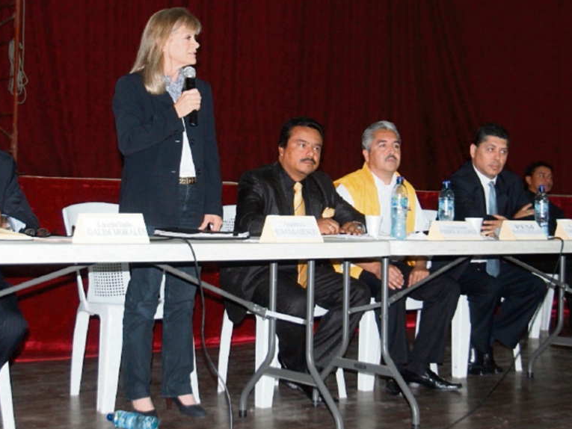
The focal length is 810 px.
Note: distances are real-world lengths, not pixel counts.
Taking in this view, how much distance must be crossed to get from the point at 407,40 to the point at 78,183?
3077mm

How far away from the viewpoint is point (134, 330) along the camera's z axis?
2.51 metres

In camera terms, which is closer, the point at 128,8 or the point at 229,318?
the point at 229,318

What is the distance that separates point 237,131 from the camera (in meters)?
5.12

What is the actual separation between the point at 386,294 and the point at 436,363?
2.91ft

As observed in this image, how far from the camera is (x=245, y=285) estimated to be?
2859mm

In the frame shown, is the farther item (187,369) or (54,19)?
(54,19)

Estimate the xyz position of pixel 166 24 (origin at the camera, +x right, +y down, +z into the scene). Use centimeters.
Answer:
(-37, -58, 247)

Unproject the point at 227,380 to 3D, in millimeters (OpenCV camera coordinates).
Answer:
(-237, 672, 3275)

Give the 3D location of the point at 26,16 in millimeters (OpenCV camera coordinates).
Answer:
(-1441, -1103, 4454)

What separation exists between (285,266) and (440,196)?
2.28ft

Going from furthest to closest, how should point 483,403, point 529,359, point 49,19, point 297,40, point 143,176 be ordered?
point 297,40 > point 49,19 > point 529,359 > point 483,403 > point 143,176

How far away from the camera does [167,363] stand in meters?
2.61

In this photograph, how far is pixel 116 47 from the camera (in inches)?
184

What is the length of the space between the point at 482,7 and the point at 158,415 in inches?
186

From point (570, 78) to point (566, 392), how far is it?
167 inches

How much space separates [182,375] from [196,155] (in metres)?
0.72

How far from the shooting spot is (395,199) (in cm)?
279

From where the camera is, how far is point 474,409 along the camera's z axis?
2.86 meters

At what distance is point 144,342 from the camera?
8.27ft

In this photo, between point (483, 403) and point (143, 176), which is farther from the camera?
point (483, 403)

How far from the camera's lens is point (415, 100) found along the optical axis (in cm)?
595

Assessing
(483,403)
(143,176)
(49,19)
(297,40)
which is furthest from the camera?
(297,40)
